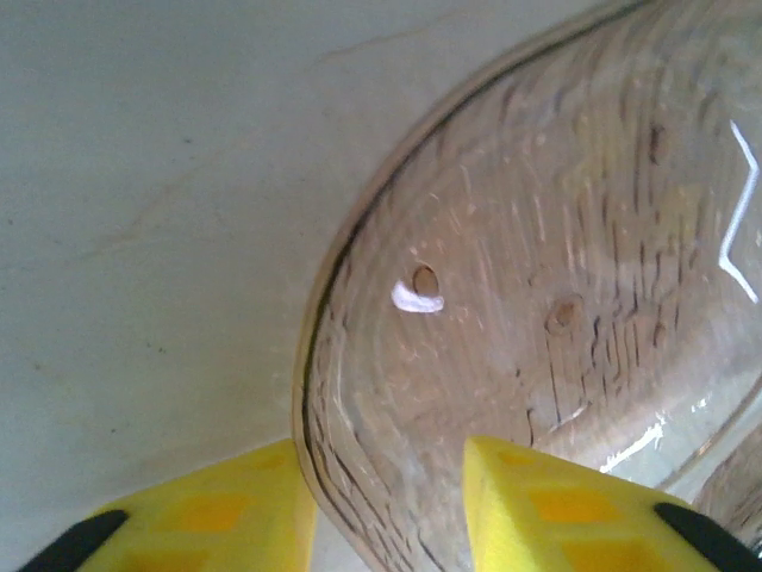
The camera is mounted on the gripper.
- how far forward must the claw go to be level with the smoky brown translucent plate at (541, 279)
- 3.1 centimeters.
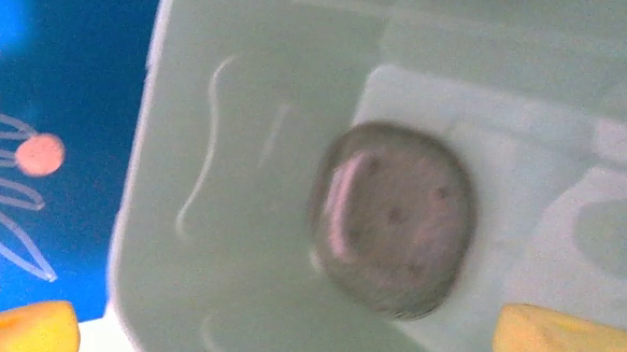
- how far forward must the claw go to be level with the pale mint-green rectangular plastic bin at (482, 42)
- 24.7 centimeters.
